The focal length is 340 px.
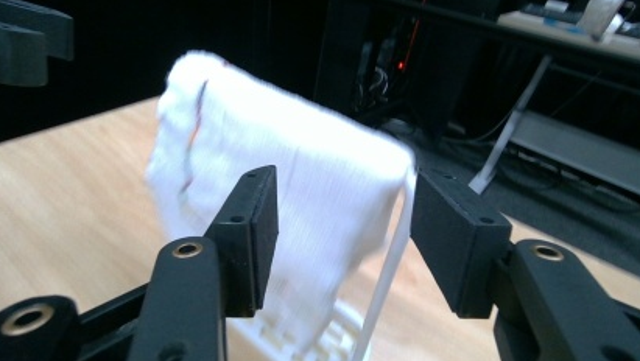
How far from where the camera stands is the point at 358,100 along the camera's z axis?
1.742m

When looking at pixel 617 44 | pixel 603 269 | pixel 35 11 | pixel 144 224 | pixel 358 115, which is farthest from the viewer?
pixel 358 115

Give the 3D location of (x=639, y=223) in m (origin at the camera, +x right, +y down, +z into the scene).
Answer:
(1.463, 0.196, 1.546)

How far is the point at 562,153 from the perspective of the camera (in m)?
1.412

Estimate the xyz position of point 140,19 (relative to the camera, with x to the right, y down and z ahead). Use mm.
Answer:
(-585, -527, 1098)

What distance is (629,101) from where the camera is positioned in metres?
1.422

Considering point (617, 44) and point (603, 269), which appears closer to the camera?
point (603, 269)

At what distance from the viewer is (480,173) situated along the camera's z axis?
1607 millimetres

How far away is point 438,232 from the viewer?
88mm

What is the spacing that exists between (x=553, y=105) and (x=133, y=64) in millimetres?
1760

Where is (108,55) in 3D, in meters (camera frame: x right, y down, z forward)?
(-0.679, -0.403, 1.077)

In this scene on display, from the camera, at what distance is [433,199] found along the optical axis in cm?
9.1

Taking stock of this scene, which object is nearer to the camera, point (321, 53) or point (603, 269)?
point (603, 269)

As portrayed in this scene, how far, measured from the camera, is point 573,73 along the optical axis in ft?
4.682

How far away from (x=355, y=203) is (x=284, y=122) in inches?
2.07

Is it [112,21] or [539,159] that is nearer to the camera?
[112,21]

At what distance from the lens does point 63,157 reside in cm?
42.3

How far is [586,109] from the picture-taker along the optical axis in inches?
59.52

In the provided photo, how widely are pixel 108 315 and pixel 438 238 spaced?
7.4 cm

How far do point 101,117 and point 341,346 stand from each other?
48.2 cm

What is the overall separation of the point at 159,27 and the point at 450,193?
1.323 metres

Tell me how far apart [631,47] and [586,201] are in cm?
101.2

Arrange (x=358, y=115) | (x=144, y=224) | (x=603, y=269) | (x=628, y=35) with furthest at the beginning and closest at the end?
(x=358, y=115), (x=628, y=35), (x=603, y=269), (x=144, y=224)
